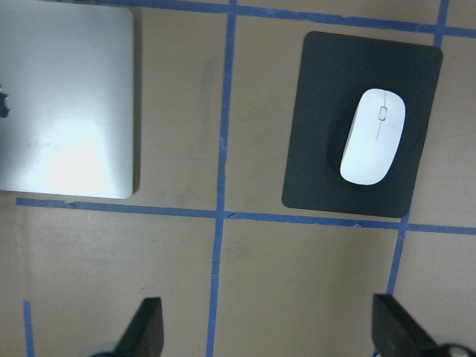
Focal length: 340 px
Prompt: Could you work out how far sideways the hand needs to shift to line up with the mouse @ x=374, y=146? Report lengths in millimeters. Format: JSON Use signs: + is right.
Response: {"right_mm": 143}

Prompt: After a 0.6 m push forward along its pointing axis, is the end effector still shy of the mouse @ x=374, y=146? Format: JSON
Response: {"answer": false}

